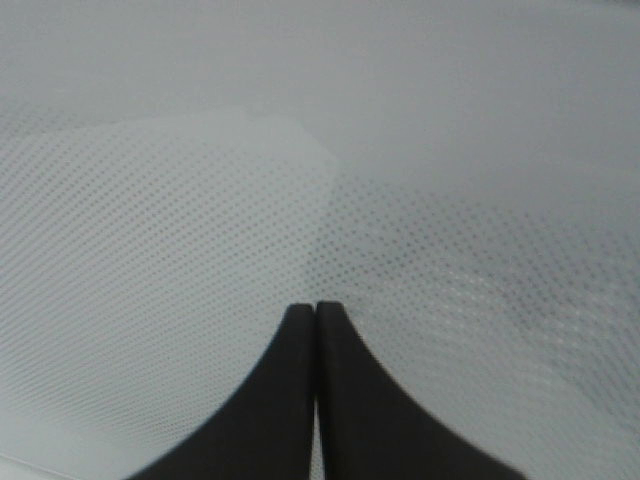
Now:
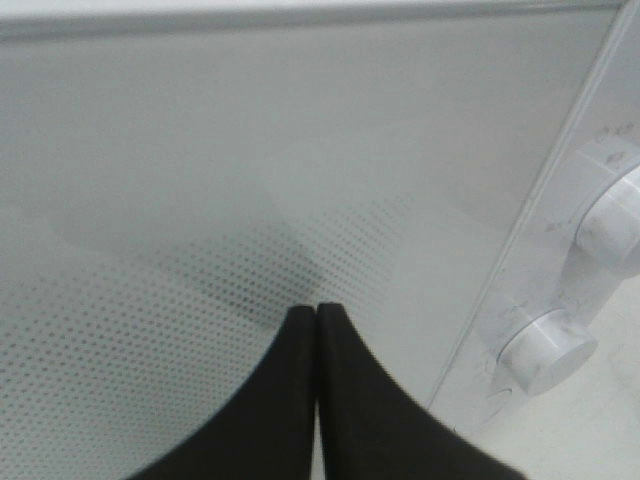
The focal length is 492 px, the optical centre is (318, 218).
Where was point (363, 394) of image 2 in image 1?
on the gripper
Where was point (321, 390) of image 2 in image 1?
on the gripper
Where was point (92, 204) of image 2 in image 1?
out of view
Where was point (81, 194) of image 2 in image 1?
out of view
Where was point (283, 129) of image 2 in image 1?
out of view
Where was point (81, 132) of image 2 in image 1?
out of view
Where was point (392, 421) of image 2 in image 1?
on the gripper
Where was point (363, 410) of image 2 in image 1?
on the gripper
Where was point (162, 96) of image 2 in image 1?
out of view
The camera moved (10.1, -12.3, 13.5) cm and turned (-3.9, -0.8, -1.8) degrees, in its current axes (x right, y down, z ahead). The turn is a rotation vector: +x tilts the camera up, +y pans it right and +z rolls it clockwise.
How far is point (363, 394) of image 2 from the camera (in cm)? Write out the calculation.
In image 1: it moves with the camera, so can't triangulate
Estimated depth ~ 7.9 cm
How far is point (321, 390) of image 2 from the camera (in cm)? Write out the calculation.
In image 1: it moves with the camera, so can't triangulate
Estimated depth ~ 9.7 cm
